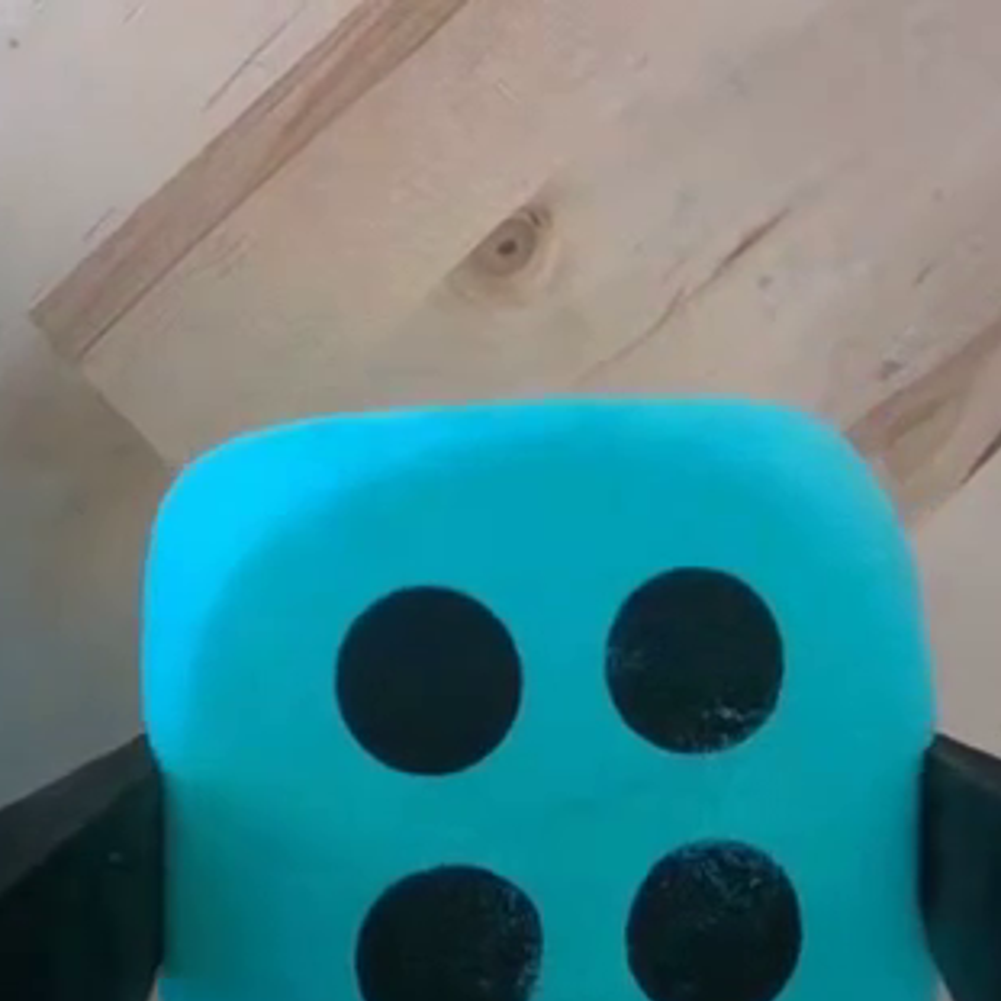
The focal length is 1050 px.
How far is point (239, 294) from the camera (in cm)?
17.5
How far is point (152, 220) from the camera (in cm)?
17.5
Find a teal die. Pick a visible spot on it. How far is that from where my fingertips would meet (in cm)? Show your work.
Where the fingertips would meet: pixel (546, 770), depth ≈ 11.0 cm
Teal die: pixel (535, 774), depth ≈ 9.6 cm
Ahead = object depth − fingertip depth = 9.6 − 11.0 = -1.4 cm
Right of the fingertips ≈ -0.2 cm
Down from the fingertips ≈ -0.2 cm
Straight-line distance = √(ahead² + right² + down²) = √((-1.4)² + (-0.2)² + (-0.2)²) = 1.4 cm
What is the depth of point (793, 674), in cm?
9.8
